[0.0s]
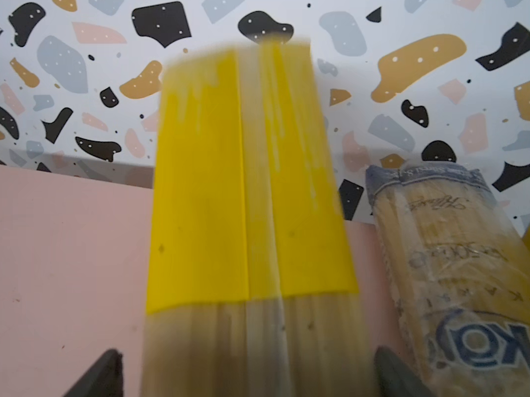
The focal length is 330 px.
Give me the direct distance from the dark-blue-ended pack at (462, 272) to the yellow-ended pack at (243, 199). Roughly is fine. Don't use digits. Eleven centimetres.
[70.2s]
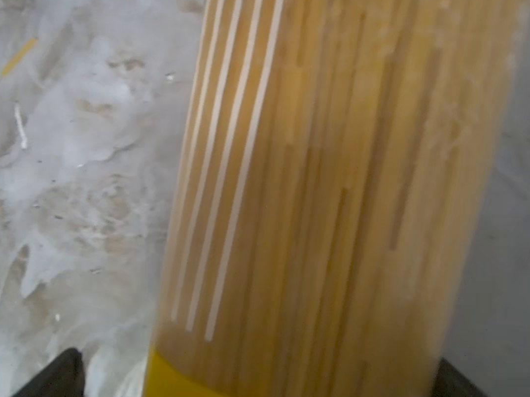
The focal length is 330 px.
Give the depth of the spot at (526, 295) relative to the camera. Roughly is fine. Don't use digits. Nine centimetres.
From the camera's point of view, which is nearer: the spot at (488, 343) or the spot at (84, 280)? The spot at (488, 343).
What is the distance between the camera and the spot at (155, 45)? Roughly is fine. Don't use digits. Twelve centimetres.
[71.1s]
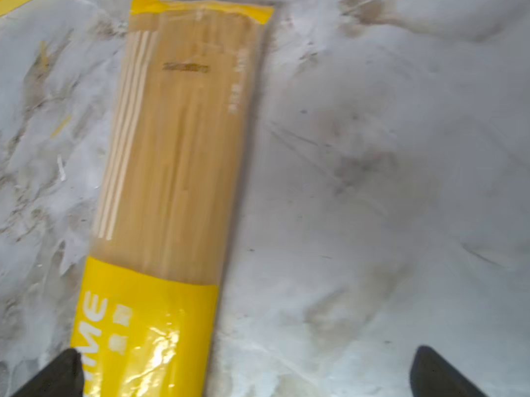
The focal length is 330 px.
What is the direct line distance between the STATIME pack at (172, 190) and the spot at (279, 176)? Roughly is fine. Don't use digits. Six centimetres.
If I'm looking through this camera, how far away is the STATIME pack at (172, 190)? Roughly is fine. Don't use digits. Seventeen centimetres.
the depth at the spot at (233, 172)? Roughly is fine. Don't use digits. Seventeen centimetres.
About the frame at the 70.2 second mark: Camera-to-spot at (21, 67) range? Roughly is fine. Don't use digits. Thirteen centimetres.
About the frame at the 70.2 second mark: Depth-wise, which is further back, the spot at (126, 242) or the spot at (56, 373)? The spot at (126, 242).
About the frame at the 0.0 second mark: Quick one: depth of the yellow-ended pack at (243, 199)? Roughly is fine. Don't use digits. Twelve centimetres.
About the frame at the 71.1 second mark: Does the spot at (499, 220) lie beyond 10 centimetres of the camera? Yes.
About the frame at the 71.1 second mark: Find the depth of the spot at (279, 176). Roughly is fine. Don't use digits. Eighteen centimetres.
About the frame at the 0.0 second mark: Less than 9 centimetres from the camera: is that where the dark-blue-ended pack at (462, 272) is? No.
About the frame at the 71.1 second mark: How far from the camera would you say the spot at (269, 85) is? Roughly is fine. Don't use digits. Eighteen centimetres.
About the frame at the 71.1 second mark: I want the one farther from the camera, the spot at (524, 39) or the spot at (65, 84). The spot at (65, 84).
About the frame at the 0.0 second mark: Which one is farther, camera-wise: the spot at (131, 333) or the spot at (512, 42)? The spot at (512, 42).
